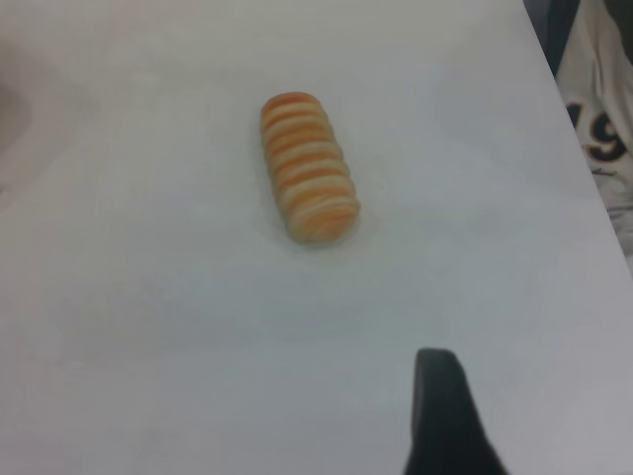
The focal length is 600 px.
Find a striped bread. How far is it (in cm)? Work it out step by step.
Pixel: (315, 192)
Edge pixels: (272, 178), (343, 156)
Apparent size = sqrt((343 - 272)^2 + (178 - 156)^2) = 74 px
Actual size: about 6.1 cm
Distance from the camera = focal length * actual size / apparent size = 600 * 6.1 / 74 = 49.5 cm
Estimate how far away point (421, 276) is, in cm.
47.5
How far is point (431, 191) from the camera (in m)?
0.519
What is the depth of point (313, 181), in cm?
47.1
